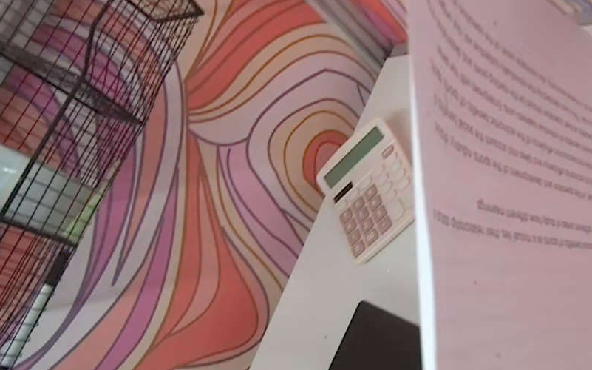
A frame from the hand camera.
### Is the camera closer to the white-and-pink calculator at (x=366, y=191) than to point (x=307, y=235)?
yes

